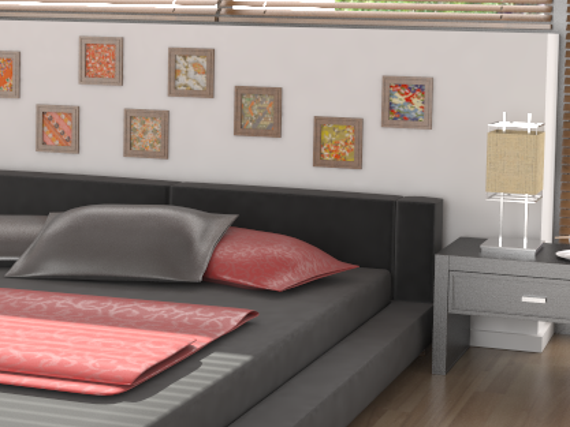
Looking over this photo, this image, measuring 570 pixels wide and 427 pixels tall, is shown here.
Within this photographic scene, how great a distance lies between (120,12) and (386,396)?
7.39 feet

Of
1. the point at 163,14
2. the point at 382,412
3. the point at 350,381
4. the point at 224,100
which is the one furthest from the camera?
the point at 163,14

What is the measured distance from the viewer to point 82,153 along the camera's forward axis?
16.9 feet

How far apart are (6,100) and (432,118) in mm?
1868

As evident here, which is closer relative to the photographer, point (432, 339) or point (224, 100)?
point (432, 339)

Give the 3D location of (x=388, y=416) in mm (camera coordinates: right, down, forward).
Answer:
(323, 627, 3800)

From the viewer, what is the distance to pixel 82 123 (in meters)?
5.13

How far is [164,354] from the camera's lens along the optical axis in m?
3.15

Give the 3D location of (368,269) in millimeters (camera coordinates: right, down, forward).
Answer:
(310, 206, 4512)

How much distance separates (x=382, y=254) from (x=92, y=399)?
1.82 metres

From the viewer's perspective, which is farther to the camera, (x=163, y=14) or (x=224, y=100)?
(x=163, y=14)

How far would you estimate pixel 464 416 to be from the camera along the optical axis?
12.5 feet

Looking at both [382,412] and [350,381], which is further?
[382,412]

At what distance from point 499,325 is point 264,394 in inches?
59.7

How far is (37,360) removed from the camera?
309 cm

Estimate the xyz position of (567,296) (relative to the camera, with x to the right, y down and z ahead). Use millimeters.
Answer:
(954, 282, 4064)

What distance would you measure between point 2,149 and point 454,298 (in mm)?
2169

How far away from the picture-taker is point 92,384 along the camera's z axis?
9.78 ft

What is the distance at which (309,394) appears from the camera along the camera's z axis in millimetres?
3383

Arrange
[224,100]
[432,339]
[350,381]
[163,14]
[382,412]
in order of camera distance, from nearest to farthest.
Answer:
[350,381] → [382,412] → [432,339] → [224,100] → [163,14]

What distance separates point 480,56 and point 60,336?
1999mm

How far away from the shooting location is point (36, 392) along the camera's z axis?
9.80 feet

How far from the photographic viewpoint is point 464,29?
15.8 feet
